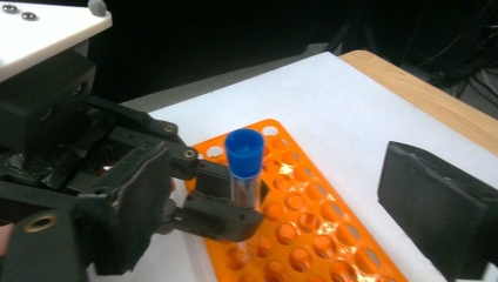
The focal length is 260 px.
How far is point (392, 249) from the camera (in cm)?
24.3
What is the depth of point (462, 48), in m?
1.209
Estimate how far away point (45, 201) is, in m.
0.102
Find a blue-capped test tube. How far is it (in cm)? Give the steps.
Location: (244, 141)
Edges: (229, 169), (260, 169)
Size in pixels = 260 − 229 = 31 px
Physical size ≈ 1.3 cm
Distance = focal length × physical size ÷ size in pixels = 260 × 1.3 ÷ 31 = 10.9 cm
